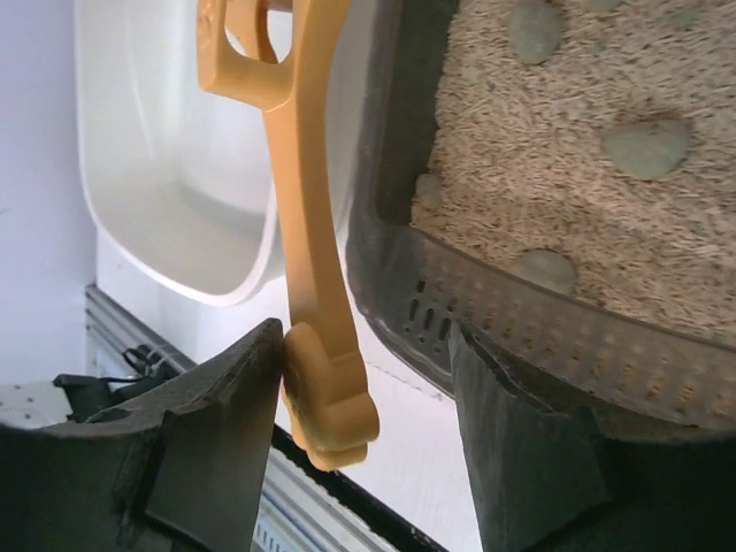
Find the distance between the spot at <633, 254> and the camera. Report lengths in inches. Estimated at 8.3 in.
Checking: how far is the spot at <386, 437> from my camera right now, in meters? The camera is 0.355 m from the spot at <386, 437>.
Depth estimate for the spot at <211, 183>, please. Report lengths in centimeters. The camera is 46.7 cm from the spot at <211, 183>.
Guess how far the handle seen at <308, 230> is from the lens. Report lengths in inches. About 4.8 in from the camera.
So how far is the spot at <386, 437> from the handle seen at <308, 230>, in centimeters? Roughly 27.4 cm in a straight line.
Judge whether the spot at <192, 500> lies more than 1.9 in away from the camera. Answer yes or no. Yes.
